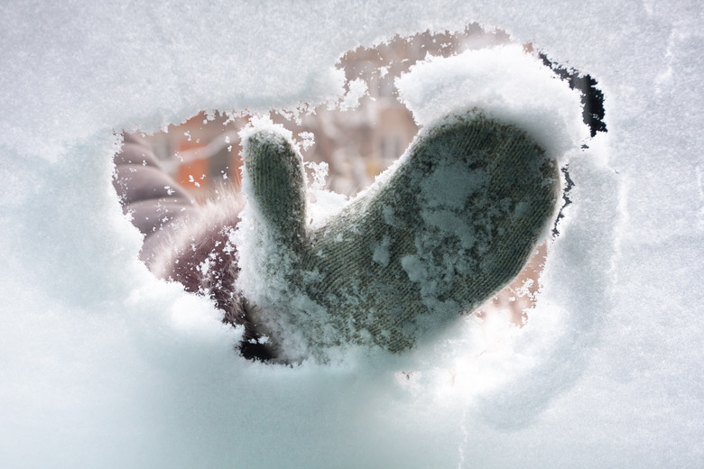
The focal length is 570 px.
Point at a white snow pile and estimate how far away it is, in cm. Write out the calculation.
Pixel: (498, 95)
Endpoints: (397, 78), (581, 116)
Size in the image = sqrt((581 - 397)^2 + (116 - 78)^2) = 188 px
Actual size ≈ 9.5 cm
Depth = focal length * actual size / size in the image = 570 * 9.5 / 188 = 28.8 cm
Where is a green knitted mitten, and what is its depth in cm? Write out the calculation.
Pixel: (394, 237)
Endpoints: (243, 289), (557, 180)
Size in the image = sqrt((557 - 243)^2 + (289 - 180)^2) = 332 px
Actual size ≈ 18.4 cm
Depth = focal length * actual size / size in the image = 570 * 18.4 / 332 = 31.6 cm
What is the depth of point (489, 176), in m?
0.29
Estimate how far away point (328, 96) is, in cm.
30.8
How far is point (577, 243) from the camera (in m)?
0.32
